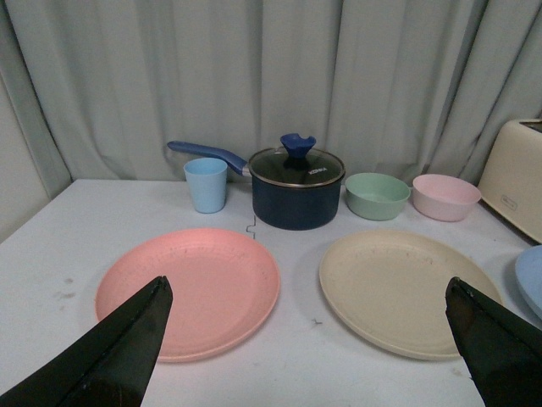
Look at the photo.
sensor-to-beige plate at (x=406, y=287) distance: 45.4 centimetres.
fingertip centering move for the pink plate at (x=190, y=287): Left 11.5 centimetres, down 24.8 centimetres.
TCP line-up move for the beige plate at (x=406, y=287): Right 17.5 centimetres, down 25.0 centimetres.
